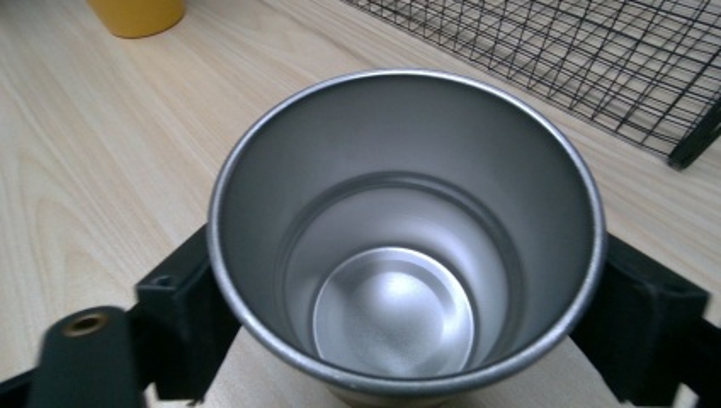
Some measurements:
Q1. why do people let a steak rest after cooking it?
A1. resting helps the meat hold on to its juices when you cut it.

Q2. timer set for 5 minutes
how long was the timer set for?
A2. it was set for 5 minutes.

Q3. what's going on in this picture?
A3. a shiny metal cup sits between black gripper fingers over a light wood-grain surface, with a black wire mesh item and part of something yellow behind it.

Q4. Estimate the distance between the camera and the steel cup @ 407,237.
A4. approximately 4.7 inches

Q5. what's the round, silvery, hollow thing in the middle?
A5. it's an empty metal cup.

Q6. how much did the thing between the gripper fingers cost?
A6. i can't tell its price from a photo.

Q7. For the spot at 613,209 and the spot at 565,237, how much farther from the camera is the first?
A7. approximately 3.8 inches

